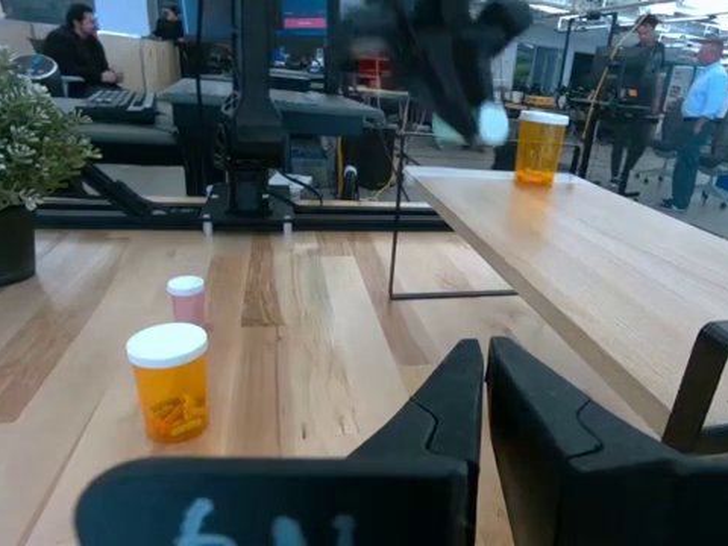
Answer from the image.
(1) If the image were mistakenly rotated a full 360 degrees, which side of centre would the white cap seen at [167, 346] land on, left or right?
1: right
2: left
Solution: 2
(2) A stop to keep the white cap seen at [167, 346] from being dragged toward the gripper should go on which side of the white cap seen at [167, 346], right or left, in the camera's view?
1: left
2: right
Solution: 2
